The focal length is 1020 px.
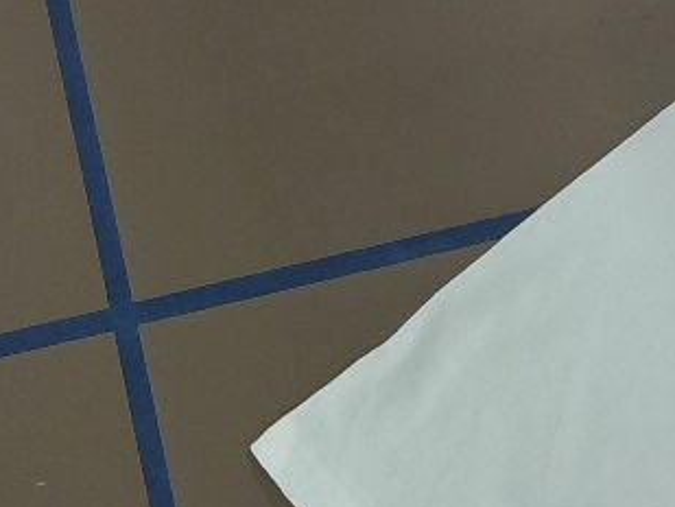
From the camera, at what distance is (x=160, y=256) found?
433 mm

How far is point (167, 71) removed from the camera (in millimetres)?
452

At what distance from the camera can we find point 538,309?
42.8 cm

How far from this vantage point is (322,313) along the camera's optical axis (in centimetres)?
42.9

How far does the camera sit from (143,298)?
42.9 centimetres

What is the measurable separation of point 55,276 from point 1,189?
4.6 centimetres

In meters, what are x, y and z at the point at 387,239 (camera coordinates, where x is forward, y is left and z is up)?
(0.436, -0.022, 0.006)

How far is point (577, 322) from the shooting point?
42.7cm

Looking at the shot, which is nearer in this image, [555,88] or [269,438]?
[269,438]

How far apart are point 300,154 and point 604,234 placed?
0.14 m

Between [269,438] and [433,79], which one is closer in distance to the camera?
[269,438]

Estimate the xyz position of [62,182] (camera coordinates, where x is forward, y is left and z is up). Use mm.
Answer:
(440, 118, 30)

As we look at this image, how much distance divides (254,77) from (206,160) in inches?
1.71

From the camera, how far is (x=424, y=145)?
0.45 metres

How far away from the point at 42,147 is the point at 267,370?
0.452 ft

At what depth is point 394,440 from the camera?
0.41 meters

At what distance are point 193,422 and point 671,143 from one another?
240 mm

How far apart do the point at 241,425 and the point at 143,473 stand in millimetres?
44

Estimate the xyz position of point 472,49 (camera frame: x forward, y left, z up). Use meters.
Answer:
(0.456, -0.061, 0.091)

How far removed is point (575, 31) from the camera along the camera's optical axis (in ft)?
1.51

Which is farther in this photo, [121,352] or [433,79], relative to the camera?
[433,79]
